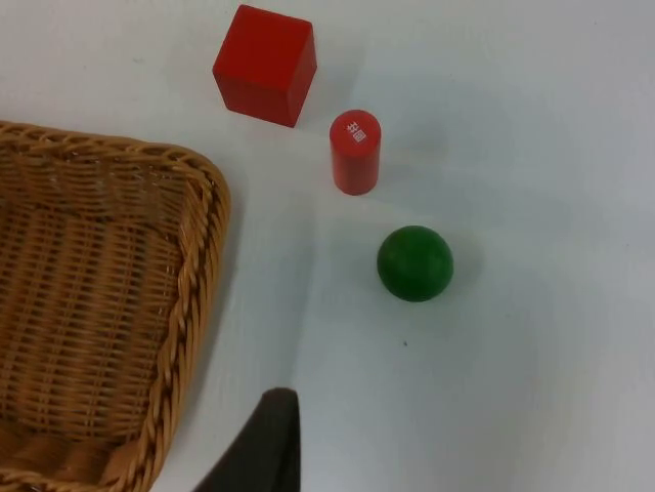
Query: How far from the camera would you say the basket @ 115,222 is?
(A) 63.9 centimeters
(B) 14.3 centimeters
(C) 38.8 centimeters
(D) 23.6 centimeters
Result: C
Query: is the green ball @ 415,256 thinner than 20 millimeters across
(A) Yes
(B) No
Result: B
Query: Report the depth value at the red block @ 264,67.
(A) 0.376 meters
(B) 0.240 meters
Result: A
